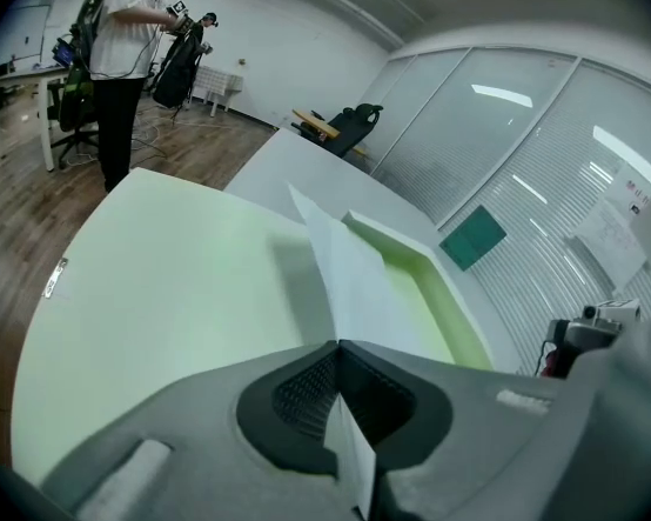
Prompt: Work out how far point (391, 109) is from the camera's viewpoint.
1) 12.5ft
2) 58.2ft
3) 5.8ft
4) 26.9ft
Response: 3) 5.8ft

Prompt: Point (235, 355) or point (280, 124), farther from camera?
1) point (235, 355)
2) point (280, 124)
Response: 2) point (280, 124)

Prompt: Which one is farther, camera-wise: point (206, 149) or point (333, 142)?
1) point (333, 142)
2) point (206, 149)
Response: 2) point (206, 149)

Prompt: Q: distance between point (206, 149) and point (333, 142)?
1) 5.1ft
2) 3.0ft
Response: 1) 5.1ft

Prompt: does point (389, 99) sit closer to the lens than point (340, 142) does
1) Yes
2) No
Response: 2) No

